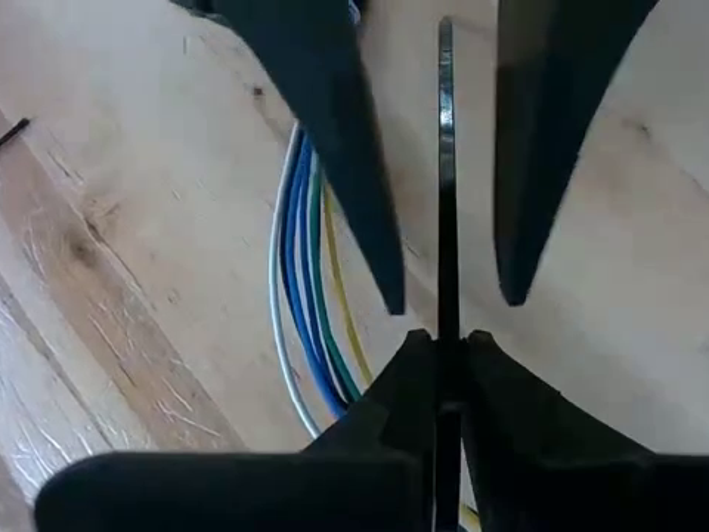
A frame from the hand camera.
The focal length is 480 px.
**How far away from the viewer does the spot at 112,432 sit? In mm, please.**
about 196 mm

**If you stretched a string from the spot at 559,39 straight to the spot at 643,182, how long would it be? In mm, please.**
about 100 mm

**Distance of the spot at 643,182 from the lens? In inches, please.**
about 5.9 in

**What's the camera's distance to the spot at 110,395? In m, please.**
about 0.198 m

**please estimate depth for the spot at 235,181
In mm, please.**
about 192 mm

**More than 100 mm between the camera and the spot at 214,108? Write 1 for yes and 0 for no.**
1

